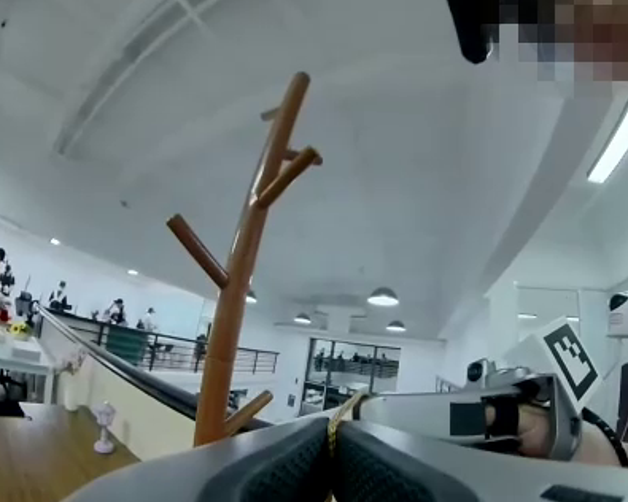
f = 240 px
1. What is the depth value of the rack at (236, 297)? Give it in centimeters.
25.6cm
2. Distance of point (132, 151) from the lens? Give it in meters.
3.217m
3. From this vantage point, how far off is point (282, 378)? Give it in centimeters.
687.7cm
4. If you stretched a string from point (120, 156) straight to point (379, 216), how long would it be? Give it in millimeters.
4277mm
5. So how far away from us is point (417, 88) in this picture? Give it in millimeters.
2033mm
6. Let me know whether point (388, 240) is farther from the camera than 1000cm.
No
